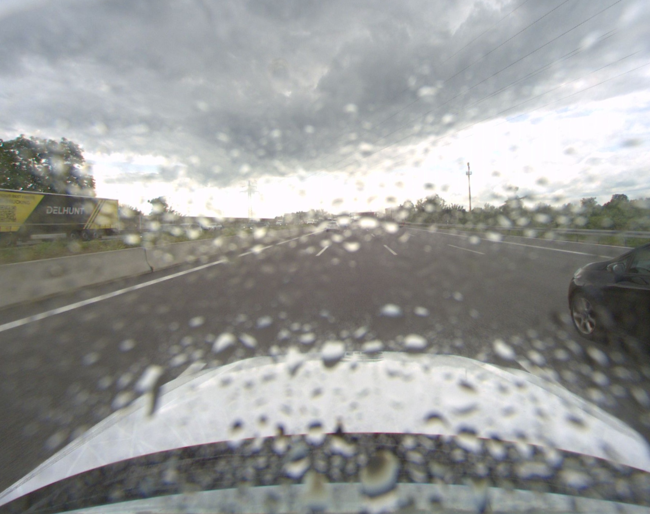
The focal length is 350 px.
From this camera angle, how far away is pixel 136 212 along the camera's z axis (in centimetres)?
5997

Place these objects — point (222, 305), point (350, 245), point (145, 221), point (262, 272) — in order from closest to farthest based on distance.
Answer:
point (222, 305) → point (262, 272) → point (350, 245) → point (145, 221)

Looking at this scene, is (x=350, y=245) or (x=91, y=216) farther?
(x=91, y=216)

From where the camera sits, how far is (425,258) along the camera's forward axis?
13857 millimetres

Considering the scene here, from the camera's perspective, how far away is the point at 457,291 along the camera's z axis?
24.1ft

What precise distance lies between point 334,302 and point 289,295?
1.21 meters

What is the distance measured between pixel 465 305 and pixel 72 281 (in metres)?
8.71

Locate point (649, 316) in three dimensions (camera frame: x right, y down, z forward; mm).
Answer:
(3251, 585, 3398)

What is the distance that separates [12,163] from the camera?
1729 inches

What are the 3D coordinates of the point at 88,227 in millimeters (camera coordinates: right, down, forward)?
(-21066, -2803, 33414)

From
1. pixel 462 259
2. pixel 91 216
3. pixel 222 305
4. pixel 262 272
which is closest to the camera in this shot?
pixel 222 305

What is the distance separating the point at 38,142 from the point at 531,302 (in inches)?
2427

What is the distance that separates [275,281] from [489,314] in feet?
17.6

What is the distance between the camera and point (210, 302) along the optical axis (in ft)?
23.6

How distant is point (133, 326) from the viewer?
18.9 ft

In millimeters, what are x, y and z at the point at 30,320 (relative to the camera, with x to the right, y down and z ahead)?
(-4767, 974, 6292)

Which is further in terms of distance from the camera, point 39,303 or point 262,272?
point 262,272

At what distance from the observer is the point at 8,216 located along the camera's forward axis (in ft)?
85.6

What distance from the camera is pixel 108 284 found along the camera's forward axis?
966 centimetres

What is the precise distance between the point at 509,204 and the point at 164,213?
62.6 metres

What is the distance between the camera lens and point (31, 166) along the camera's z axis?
49.2 m

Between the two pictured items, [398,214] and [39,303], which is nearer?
[39,303]

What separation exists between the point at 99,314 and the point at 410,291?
5.77m
